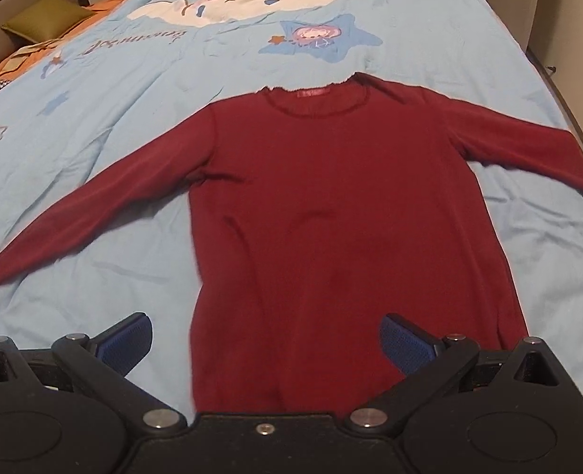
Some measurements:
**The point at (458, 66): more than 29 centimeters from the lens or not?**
yes

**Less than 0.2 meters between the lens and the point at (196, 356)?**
no

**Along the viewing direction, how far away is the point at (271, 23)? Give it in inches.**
Approximately 32 inches.

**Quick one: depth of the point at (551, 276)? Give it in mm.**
Around 353 millimeters.

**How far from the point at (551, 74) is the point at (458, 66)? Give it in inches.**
Straight line: 76 inches.

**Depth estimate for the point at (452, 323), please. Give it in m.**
That's 0.33 meters.

